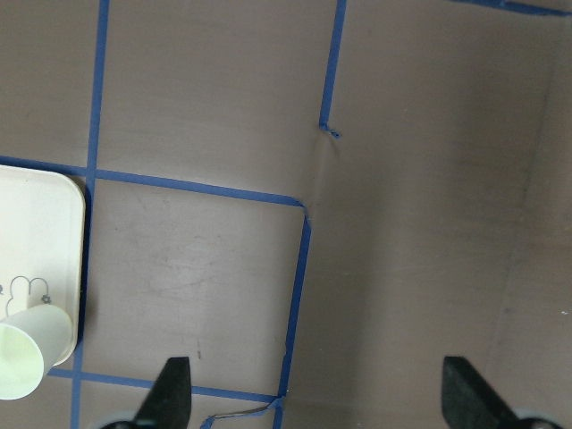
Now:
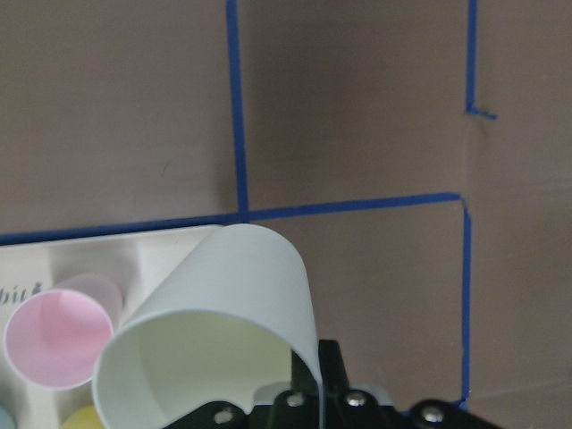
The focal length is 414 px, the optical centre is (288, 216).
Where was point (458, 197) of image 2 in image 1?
[300, 204]
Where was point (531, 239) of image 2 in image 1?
[372, 262]
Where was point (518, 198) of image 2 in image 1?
[365, 219]
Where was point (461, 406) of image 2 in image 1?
[274, 403]
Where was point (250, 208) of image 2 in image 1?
[98, 167]
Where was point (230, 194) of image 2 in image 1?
[82, 150]
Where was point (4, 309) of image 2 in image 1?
out of view
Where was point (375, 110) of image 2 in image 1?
[231, 103]
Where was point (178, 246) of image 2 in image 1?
[28, 185]
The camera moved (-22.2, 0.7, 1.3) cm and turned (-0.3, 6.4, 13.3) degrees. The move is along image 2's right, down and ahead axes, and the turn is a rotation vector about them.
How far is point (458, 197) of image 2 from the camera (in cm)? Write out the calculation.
In image 1: (300, 204)
Lens distortion: small
Corrected for the turn = (300, 204) rotated by (0.3, -6.4, -13.3) degrees = (251, 205)
Disparity in x = 251 - 458 = -207 px
Pixels from centre = 251 - 288 = -37 px
Depth = (focal length · move right - pixels from centre · move ahead) / disparity = (414 · (-22.2) - (-37) · 1.3) / (-207) = (-9190.8 - (-48.1)) / (-207) = -9142.7 / (-207) = 44.2 cm
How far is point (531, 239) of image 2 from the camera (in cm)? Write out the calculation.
In image 1: (372, 262)
Lens distortion: small
Corrected for the turn = (372, 262) rotated by (0.3, -6.4, -13.3) degrees = (333, 244)
Disparity in x = 333 - 531 = -198 px
Pixels from centre = 333 - 288 = 45 px
Depth = (focal length · move right - pixels from centre · move ahead) / disparity = (414 · (-22.2) - 45 · 1.3) / (-198) = (-9190.8 - 58.5) / (-198) = -9249.3 / (-198) = 46.7 cm
